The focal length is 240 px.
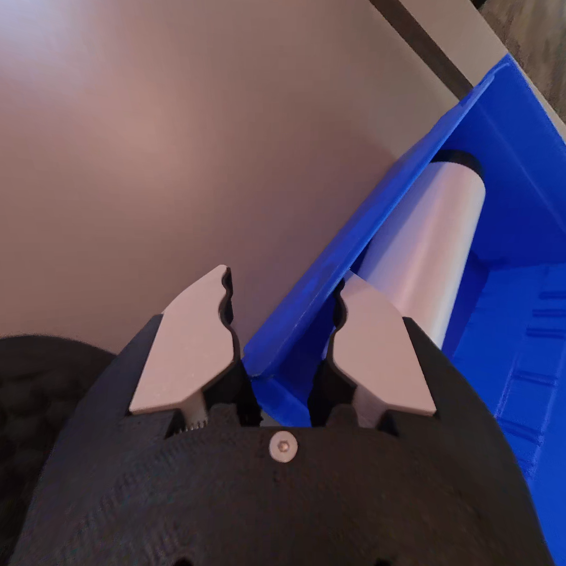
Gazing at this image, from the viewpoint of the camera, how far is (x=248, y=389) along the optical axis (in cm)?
16.7

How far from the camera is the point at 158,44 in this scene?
0.185 m

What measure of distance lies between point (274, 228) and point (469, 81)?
391 mm

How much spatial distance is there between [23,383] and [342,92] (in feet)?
1.122

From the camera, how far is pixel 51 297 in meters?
0.143

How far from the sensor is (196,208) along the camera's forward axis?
181 millimetres

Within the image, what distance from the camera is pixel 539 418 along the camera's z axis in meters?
0.193

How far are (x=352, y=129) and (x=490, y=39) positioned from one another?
363mm

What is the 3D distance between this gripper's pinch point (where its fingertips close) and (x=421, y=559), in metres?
0.121

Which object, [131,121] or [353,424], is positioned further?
[131,121]

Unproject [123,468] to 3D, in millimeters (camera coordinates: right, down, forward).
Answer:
(-33, 39, 50)

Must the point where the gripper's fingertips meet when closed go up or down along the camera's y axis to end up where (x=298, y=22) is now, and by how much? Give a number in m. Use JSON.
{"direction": "up", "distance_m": 0.253}

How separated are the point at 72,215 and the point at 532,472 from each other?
370 millimetres

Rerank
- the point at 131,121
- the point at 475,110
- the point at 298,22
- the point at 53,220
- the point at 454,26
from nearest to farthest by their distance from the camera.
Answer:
the point at 53,220
the point at 131,121
the point at 475,110
the point at 298,22
the point at 454,26

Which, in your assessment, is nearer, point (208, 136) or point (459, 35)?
point (208, 136)

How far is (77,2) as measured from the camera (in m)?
0.167

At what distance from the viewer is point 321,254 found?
0.202 metres

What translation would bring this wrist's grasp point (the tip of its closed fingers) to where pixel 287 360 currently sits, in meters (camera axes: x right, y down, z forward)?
(0.005, 0.070, 0.045)

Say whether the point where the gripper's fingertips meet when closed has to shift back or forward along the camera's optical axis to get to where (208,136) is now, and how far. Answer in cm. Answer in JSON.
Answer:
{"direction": "forward", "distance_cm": 4.6}

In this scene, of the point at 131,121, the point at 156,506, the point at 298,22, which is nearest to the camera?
the point at 156,506

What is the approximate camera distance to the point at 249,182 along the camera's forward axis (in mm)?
199

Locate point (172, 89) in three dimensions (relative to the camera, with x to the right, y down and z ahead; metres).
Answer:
(-0.086, -0.151, 0.185)

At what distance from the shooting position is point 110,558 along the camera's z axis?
1.45 inches

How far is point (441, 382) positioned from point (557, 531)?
204mm

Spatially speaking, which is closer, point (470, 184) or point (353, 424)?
point (353, 424)

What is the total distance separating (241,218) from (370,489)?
0.181m

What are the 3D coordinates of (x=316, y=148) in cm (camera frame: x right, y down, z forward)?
(3.2, -12.9, 22.8)
